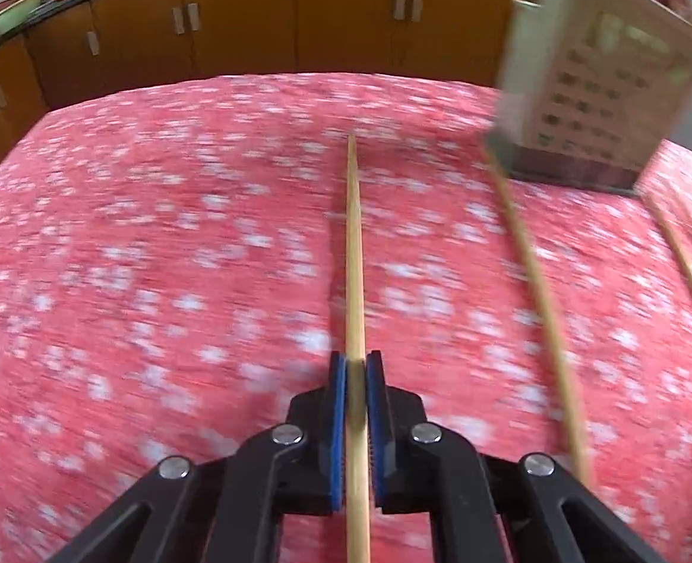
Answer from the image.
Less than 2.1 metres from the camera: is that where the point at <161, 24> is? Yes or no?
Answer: yes
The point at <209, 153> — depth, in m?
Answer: It's roughly 0.21 metres from the lens.
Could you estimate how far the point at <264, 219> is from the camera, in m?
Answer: It's 0.18 metres away.
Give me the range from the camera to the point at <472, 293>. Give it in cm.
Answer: Around 15 centimetres.
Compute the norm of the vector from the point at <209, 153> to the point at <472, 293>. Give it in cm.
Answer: ~18 centimetres
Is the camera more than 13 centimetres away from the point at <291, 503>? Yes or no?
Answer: no
